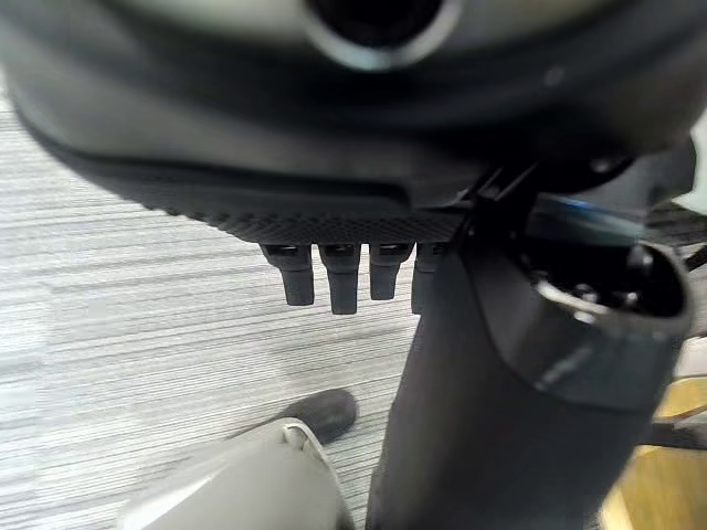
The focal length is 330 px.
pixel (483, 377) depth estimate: 0.063 m
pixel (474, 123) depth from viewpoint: 0.053 m
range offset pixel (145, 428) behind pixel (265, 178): 0.410 m
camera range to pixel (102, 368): 0.480 m
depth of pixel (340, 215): 0.073 m
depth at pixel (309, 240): 0.090 m
